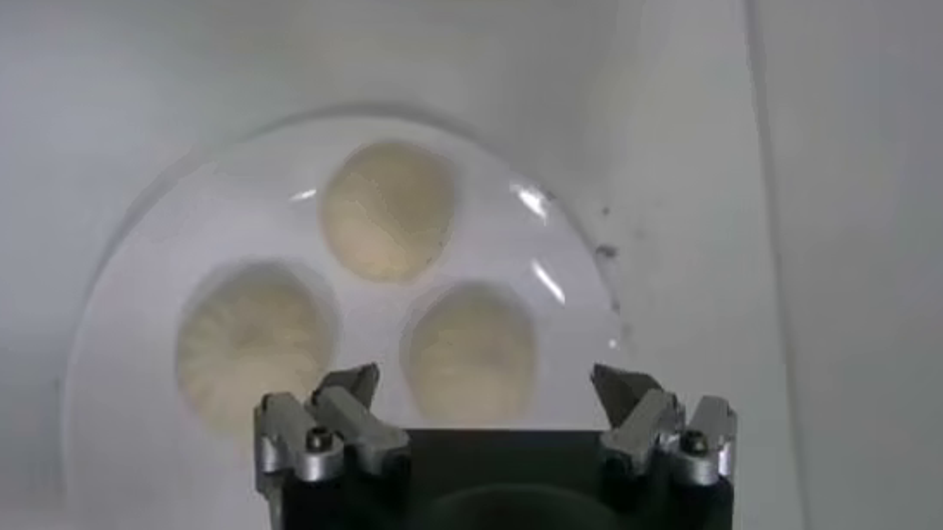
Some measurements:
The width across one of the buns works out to 7.6 cm.
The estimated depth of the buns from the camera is 33.5 cm.
